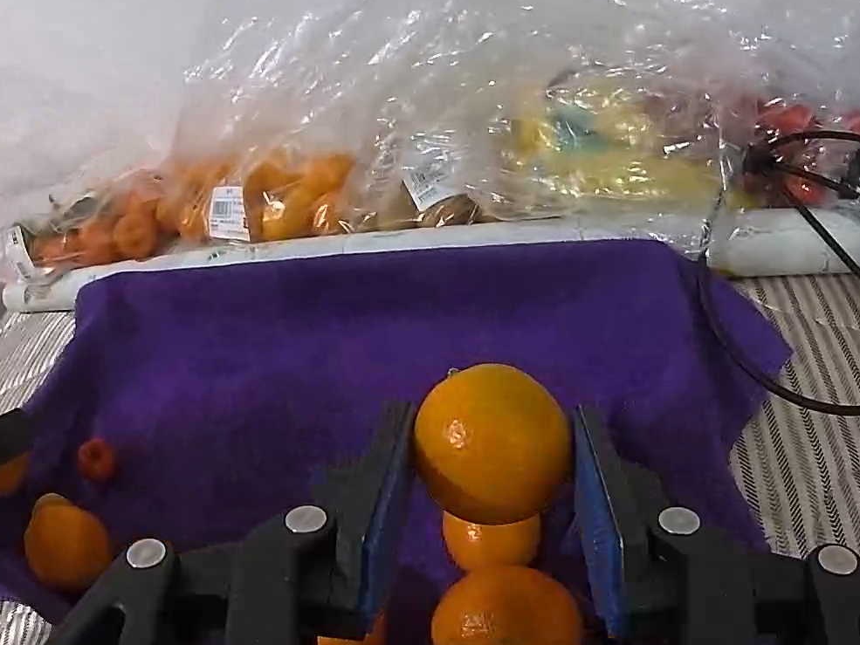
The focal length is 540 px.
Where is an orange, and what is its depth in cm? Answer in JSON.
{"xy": [493, 454], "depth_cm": 10.1}
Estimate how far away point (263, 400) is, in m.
0.24
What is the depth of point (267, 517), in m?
0.19
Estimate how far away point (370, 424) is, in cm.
22.1
